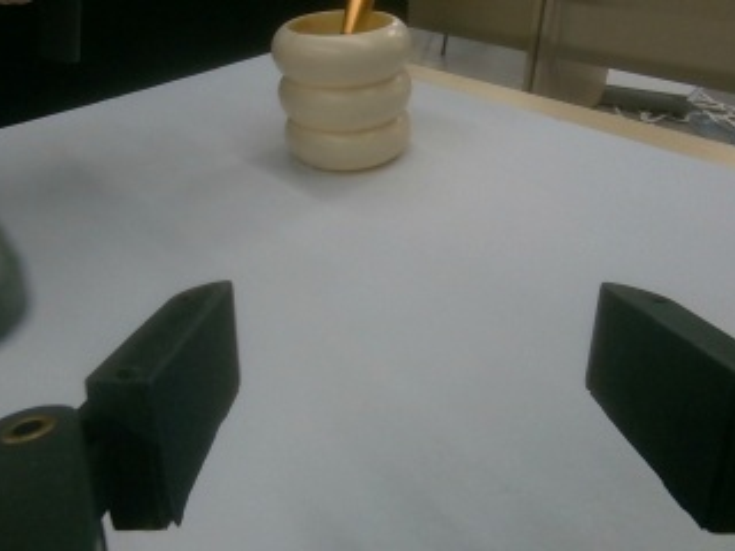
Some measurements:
Please tell me the depth of the spot at pixel [304, 322] as seen from the camera. [inches] Format: JSON
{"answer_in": 10.4}

Compare the spot at pixel [444, 327] with the spot at pixel [683, 125]: which one is closer to the camera? Format: JSON
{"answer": "spot at pixel [444, 327]"}

What's the z-distance of the spot at pixel [540, 467] from the camera (inches)? Format: JSON
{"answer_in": 7.7}

For the log: distance between the spot at pixel [444, 327] and the spot at pixel [683, 125] (inches)? Format: JSON
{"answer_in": 86.6}

Tell me the distance from the viewpoint to the spot at pixel [437, 315]. [inches] Format: JSON
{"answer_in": 10.4}

Which is the closer of the two, the spot at pixel [203, 159] or the spot at pixel [366, 274]? Format: JSON
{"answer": "spot at pixel [366, 274]"}

Let me check the distance from the spot at pixel [437, 315] to the spot at pixel [304, 322]. [inches] Format: JSON
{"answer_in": 2.8}

